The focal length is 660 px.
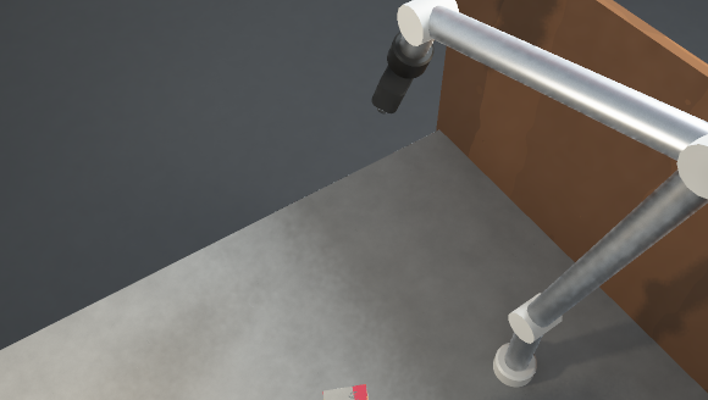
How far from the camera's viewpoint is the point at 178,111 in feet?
8.097

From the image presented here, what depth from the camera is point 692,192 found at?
600mm

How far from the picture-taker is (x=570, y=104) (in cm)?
67.9

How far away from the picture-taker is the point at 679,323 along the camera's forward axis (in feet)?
3.579

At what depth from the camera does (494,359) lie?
1124 mm

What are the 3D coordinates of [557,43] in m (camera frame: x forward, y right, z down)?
(1.050, 0.326, -0.251)

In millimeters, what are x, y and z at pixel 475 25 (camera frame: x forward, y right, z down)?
(775, 143, -206)

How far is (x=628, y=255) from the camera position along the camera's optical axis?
0.723 metres

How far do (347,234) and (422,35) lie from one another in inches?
22.77

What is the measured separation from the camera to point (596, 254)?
76.5cm

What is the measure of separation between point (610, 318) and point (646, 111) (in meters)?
0.688

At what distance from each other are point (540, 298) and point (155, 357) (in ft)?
2.218

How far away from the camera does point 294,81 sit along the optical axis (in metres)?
2.564

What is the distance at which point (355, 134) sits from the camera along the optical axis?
7.815ft

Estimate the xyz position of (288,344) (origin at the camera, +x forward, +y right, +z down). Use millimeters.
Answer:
(1175, -117, 260)
